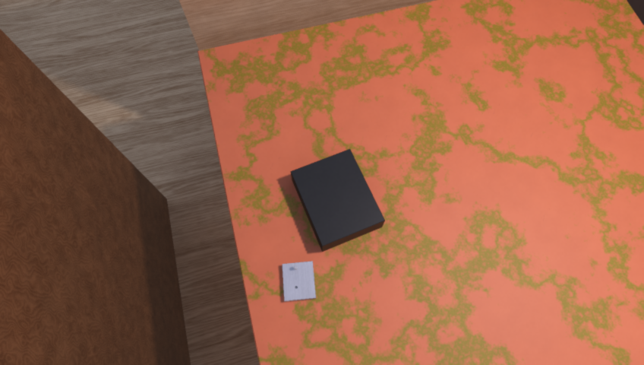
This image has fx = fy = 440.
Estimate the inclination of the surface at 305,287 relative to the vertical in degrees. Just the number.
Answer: 90
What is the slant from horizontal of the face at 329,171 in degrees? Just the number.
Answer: 0
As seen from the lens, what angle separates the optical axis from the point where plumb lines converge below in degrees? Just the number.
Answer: 22
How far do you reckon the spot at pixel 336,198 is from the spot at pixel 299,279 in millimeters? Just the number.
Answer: 153
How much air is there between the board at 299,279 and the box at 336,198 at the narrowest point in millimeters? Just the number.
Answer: 25
